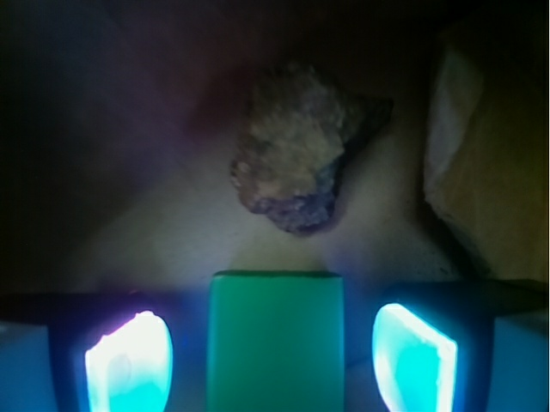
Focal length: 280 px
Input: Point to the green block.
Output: (275, 341)
